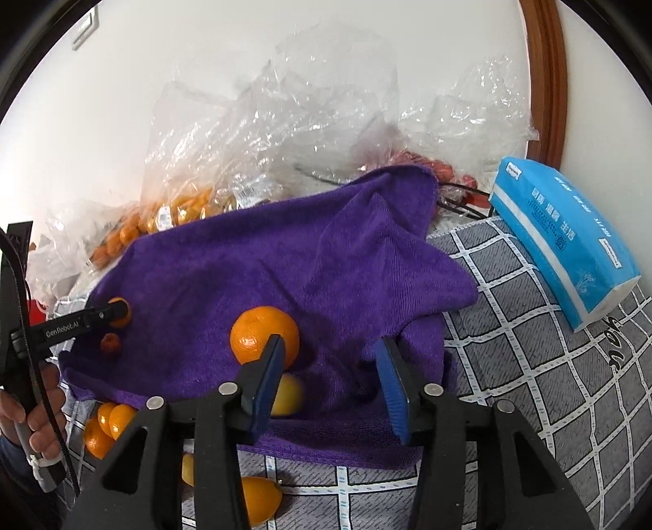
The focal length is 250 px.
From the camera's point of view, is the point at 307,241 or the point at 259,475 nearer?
the point at 259,475

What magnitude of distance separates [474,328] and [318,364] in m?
0.106

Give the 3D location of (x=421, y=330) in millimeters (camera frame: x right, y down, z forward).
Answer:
(47, 27, 122)

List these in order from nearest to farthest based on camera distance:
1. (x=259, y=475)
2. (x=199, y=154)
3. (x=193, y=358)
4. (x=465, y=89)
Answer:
(x=259, y=475), (x=193, y=358), (x=465, y=89), (x=199, y=154)

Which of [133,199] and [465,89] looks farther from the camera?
[133,199]

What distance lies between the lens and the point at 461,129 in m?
0.248

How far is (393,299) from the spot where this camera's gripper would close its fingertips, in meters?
0.044

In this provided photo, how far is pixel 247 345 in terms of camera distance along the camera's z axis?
13.4cm

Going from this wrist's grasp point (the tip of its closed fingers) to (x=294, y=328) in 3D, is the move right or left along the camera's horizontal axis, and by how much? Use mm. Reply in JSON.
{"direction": "left", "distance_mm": 23}

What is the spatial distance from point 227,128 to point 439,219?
0.289m

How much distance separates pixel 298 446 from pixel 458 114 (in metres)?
0.373

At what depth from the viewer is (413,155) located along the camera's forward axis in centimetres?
27.2

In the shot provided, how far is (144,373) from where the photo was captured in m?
0.161

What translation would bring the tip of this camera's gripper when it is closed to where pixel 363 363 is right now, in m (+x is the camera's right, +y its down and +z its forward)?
(0.018, 0.013, 0.009)

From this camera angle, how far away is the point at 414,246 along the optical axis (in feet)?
0.536

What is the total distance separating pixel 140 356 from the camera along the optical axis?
0.175m

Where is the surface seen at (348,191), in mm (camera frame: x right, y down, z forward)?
(17, -81, 228)

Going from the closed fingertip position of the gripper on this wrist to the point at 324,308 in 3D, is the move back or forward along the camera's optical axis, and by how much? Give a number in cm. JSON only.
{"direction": "forward", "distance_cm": 5.0}

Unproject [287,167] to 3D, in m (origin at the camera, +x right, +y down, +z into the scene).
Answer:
(-0.046, -0.119, 0.250)

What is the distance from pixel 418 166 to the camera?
0.694 ft

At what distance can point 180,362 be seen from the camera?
16.7 centimetres

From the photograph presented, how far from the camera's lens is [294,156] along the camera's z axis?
23.9 centimetres

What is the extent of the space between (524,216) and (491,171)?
6.03 inches

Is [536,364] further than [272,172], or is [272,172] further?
[272,172]

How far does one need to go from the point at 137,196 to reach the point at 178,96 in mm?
268

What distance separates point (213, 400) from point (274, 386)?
27mm

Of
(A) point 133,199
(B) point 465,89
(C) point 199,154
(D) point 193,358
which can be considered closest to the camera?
(D) point 193,358
